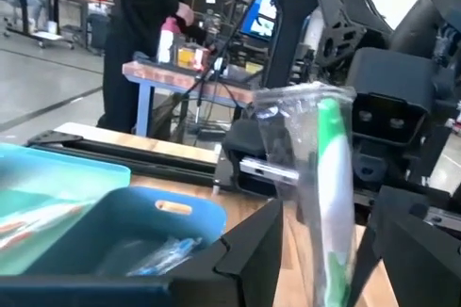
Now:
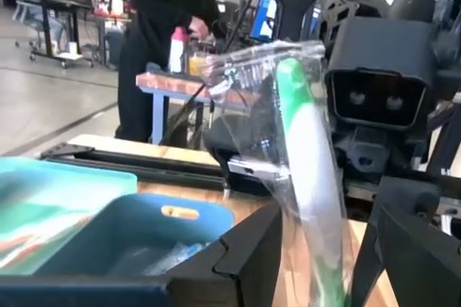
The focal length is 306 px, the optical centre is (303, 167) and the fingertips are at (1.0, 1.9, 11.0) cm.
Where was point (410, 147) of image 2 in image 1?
[405, 161]
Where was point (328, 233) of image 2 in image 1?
[339, 235]
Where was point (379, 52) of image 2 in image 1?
[389, 82]
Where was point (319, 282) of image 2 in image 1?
[327, 276]
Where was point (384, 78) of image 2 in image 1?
[390, 102]
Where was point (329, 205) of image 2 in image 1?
[344, 213]
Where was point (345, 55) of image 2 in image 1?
[359, 80]
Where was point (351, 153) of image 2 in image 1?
[355, 163]
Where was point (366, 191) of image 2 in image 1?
[363, 197]
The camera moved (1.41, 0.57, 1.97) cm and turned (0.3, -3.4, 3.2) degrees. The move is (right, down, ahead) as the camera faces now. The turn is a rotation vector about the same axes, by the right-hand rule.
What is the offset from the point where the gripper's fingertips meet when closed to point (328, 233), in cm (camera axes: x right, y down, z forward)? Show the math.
Match in image 1: (339, 235)
Lens distortion: small
Corrected for the turn = (339, 235) rotated by (-0.3, 3.4, -3.2) degrees = (361, 235)
Disparity in x = 361 - 328 = 33 px
Pixels from centre = 361 - 303 = 58 px
Depth = (focal length * move right - pixels from centre * move ahead) / disparity = (306 * 1.41 - 58 * 1.97) / 33 = (431.46 - 114.26) / 33 = 317.2 / 33 = 9.6 cm
Right of the camera = (x - centre x) * depth / focal length = (328 - 303) * 9.6 / 306 = 0.8 cm
Down from the camera = (y - centre y) * depth / focal length = (233 - 167) * 9.6 / 306 = 2.1 cm
Offset = (right, down, depth) - fingertips = (0.8, 2.1, 9.6) - (1.0, 1.9, 11.0) = (-0.2, 0.2, -1.4) cm
Would closing now pinch that exact spot? yes
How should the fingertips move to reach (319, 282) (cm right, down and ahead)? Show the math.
Match in image 1: (327, 276)
Lens distortion: small
Corrected for the turn = (327, 276) rotated by (-0.3, 3.4, -3.2) degrees = (352, 277)
Disparity in x = 352 - 319 = 33 px
Pixels from centre = 352 - 303 = 49 px
Depth = (focal length * move right - pixels from centre * move ahead) / disparity = (306 * 1.41 - 49 * 1.97) / 33 = (431.46 - 96.53) / 33 = 334.93 / 33 = 10.1 cm
Right of the camera = (x - centre x) * depth / focal length = (319 - 303) * 10.1 / 306 = 0.5 cm
Down from the camera = (y - centre y) * depth / focal length = (282 - 167) * 10.1 / 306 = 3.8 cm
Offset = (right, down, depth) - fingertips = (0.5, 3.8, 10.1) - (1.0, 1.9, 11.0) = (-0.5, 1.9, -0.9) cm
Would closing now pinch that exact spot? maybe
